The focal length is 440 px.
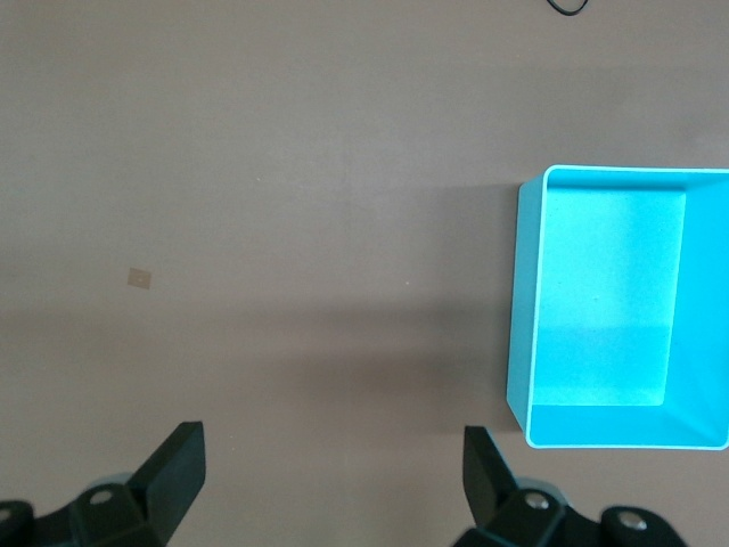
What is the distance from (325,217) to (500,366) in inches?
12.13

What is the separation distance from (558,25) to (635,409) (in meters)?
0.51

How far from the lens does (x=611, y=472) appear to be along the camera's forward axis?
0.61 m

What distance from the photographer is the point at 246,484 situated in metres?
0.61

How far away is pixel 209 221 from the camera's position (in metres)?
0.57

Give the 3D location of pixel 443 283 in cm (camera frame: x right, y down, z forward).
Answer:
(10.0, 1.0, 58.2)

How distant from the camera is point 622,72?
55.3 centimetres

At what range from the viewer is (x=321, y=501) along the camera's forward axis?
0.62 m

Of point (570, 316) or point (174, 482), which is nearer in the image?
point (174, 482)

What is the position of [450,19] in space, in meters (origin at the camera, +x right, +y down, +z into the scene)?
(0.103, -0.317, 0.543)

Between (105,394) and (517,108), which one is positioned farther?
(105,394)

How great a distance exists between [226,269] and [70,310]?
0.712 feet

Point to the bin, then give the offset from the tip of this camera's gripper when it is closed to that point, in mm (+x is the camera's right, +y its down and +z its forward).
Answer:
[524, 296], offset (201, -34, 370)

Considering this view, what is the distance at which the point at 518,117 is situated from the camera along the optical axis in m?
0.56

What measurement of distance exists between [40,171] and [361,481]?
590mm

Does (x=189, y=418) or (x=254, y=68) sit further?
(x=189, y=418)

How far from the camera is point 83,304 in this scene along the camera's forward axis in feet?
1.90

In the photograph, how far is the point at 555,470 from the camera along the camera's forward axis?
2.011 ft
